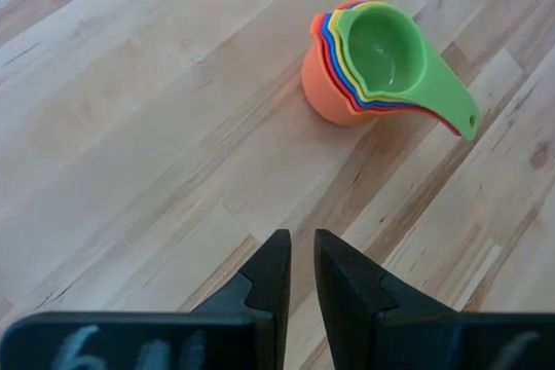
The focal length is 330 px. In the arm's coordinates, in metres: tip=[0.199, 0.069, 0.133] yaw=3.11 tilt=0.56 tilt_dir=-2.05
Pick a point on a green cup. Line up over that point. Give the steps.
Green cup: pixel (399, 68)
Where the gripper would land: (237, 242)
Gap right in the picture ~ 0.111 m
Gap up in the picture ~ 0.127 m
Picture right, in the arm's axes = (cos(yaw), sin(yaw)) = (cos(3.11), sin(3.11)) = (-1.000, 0.032)
Picture up, in the arm's axes = (-sin(yaw), cos(yaw)) = (-0.032, -1.000)
Move = gap right * picture right + gap up * picture up = 0.111 * (-1.000, 0.032) + 0.127 * (-0.032, -1.000) = (-0.115, -0.123) m
Target = tip + move = (0.199, 0.069) + (-0.115, -0.123) = (0.084, -0.054) m
Length of the move = sqrt((-0.115)**2 + (-0.123)**2) = 0.168 m
Already lined up (within 0.02 m)? 0.168 >= 0.02, so no
